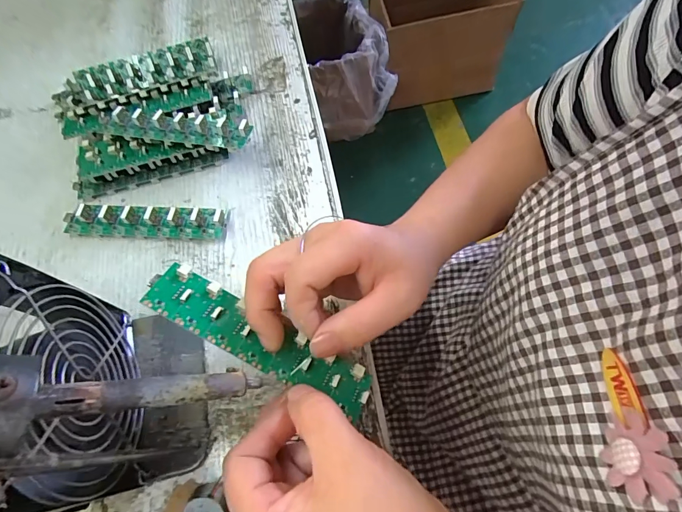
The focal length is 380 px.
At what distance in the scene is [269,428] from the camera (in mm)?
194

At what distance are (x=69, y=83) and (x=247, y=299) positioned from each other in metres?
0.350

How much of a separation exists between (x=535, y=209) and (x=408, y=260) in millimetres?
103

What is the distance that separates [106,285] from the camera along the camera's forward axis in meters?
0.313

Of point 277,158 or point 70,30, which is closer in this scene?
point 277,158

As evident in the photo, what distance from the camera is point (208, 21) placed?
17.28 inches

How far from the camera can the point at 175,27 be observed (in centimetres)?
43.8

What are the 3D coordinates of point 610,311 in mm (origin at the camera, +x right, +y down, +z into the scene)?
(139, 29, 195)

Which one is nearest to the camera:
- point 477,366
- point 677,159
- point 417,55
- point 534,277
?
point 677,159

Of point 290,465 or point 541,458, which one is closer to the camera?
point 290,465

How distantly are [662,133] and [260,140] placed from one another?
11.70 inches

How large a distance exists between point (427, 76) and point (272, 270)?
1119mm

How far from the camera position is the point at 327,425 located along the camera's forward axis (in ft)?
0.576

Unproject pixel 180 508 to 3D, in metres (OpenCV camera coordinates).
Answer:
(-0.101, 0.159, 0.246)

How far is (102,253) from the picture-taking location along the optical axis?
325 mm

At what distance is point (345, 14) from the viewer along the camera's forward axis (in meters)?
1.078

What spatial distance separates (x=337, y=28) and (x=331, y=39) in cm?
3.2

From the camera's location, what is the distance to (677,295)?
0.165m

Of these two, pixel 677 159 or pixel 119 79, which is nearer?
pixel 677 159

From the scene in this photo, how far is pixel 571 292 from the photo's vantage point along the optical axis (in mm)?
211

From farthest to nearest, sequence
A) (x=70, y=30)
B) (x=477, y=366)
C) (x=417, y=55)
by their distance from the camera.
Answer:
(x=417, y=55) → (x=70, y=30) → (x=477, y=366)

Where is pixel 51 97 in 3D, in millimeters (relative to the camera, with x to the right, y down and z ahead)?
(-298, -163, 396)

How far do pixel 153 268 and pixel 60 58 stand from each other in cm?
29.6
